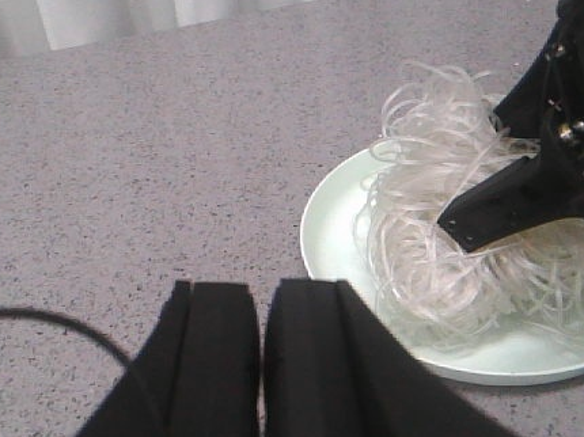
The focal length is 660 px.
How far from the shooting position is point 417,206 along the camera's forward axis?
30.4 centimetres

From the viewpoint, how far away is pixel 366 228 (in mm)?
383

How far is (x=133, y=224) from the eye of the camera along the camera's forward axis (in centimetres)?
41.1

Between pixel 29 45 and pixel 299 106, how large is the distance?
315 millimetres

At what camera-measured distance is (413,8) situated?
0.615 m

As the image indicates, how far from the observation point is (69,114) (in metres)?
0.527

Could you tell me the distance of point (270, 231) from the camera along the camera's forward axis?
395 millimetres

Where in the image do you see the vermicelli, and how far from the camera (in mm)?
(436, 244), 296 mm

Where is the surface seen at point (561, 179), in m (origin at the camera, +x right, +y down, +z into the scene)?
(0.099, -0.014, 0.250)

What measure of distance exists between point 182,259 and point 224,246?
0.025 meters

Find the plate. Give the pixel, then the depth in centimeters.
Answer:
(333, 244), 37.4 centimeters

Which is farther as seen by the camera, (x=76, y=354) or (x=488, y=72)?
(x=488, y=72)

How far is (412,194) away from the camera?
30.7cm

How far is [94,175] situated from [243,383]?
15.44 inches

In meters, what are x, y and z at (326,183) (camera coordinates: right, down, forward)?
(0.020, -0.020, 0.393)

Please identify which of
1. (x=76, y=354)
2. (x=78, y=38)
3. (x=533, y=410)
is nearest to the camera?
(x=533, y=410)

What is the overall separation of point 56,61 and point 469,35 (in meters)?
0.372

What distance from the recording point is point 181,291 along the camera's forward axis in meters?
0.113

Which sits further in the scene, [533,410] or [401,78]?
[401,78]
